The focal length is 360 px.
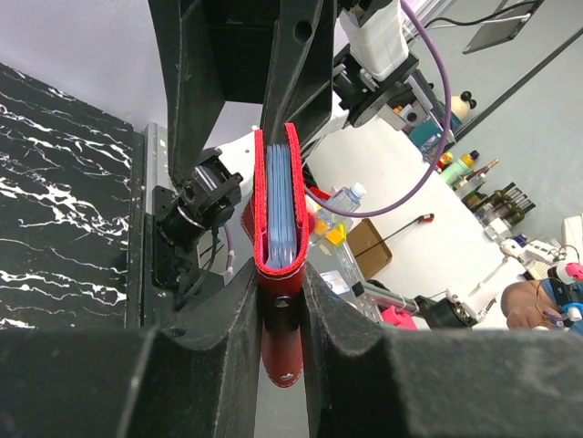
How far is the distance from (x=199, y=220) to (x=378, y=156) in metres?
2.588

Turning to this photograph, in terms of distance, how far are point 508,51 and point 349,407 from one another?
3462 millimetres

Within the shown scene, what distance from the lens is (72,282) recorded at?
15.36 inches

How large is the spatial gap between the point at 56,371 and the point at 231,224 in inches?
25.48

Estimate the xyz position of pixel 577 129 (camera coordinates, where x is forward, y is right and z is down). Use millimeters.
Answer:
(2331, 1939, -613)

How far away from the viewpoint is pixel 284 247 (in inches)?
4.24

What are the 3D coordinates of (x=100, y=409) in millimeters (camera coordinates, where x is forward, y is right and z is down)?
(29, -15, 16)

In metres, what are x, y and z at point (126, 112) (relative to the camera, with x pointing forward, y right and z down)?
(0.669, -0.299, -0.206)

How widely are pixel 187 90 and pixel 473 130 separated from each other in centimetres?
305.2

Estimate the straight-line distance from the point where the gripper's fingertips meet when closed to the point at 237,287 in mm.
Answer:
46

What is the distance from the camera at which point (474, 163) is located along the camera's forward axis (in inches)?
102.18

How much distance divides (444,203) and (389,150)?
647 millimetres

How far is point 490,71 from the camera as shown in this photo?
2.775 meters

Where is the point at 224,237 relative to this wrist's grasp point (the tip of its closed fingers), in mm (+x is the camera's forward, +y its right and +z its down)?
(486, -105, 10)

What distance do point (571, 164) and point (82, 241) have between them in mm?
2839

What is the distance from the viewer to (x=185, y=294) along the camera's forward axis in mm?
483

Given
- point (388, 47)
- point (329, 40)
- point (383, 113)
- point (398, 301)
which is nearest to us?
point (329, 40)

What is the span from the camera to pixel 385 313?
2.859ft

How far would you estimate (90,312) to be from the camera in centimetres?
38.3

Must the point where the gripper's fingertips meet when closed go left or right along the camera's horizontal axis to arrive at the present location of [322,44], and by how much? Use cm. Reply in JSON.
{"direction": "right", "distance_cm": 2.1}

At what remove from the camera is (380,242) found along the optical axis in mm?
2654

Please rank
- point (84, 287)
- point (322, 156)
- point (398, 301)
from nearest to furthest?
point (84, 287)
point (398, 301)
point (322, 156)

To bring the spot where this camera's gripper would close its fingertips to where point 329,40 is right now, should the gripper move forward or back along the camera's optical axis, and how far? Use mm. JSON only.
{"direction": "forward", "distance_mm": 31}

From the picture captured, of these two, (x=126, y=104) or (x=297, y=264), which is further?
(x=126, y=104)

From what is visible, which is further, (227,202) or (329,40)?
(227,202)

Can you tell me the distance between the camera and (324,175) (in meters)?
3.169

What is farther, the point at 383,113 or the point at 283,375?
the point at 383,113
